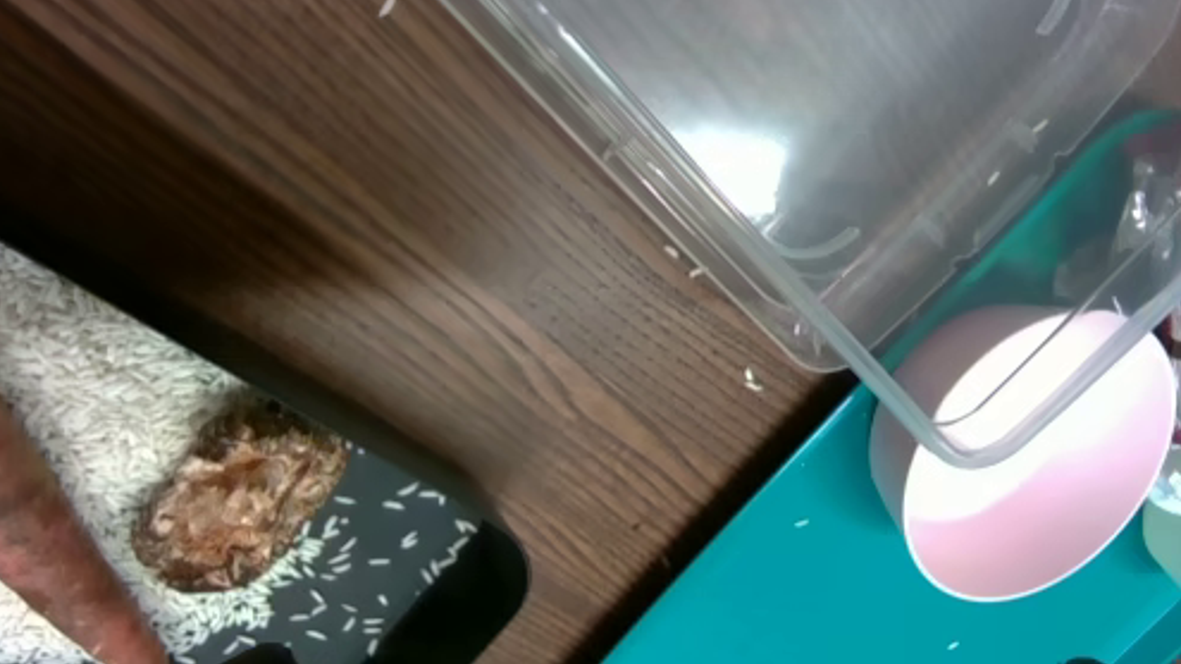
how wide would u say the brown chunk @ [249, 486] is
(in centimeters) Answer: 3.6 centimeters
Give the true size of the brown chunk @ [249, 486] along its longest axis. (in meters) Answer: 0.064 meters
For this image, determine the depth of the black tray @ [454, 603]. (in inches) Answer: 10.7 inches
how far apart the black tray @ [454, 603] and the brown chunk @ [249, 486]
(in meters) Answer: 0.082 meters
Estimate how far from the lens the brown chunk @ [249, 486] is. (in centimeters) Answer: 21.8 centimeters
